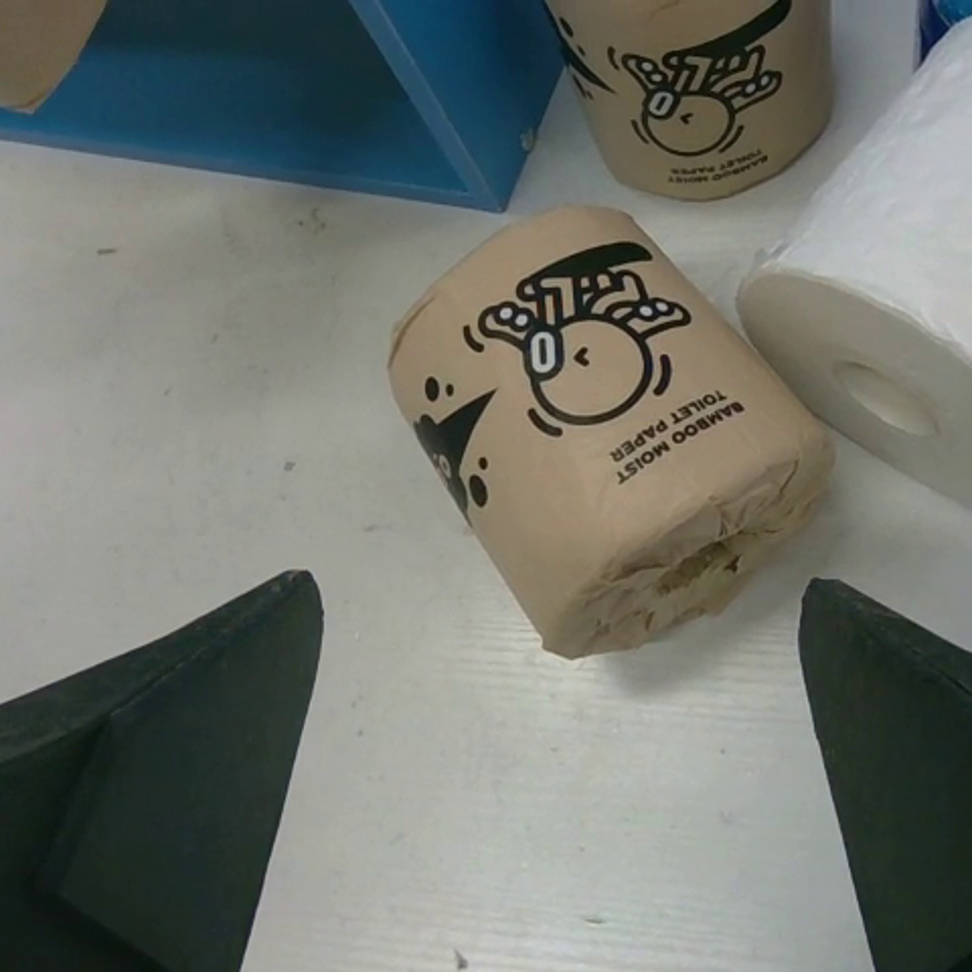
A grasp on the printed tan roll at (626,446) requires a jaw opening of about 10 cm.
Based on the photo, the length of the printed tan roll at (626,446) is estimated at 14 cm.
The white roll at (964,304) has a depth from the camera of 22 cm.
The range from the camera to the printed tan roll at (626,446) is 24 cm.
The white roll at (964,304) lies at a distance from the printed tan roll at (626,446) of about 9 cm.
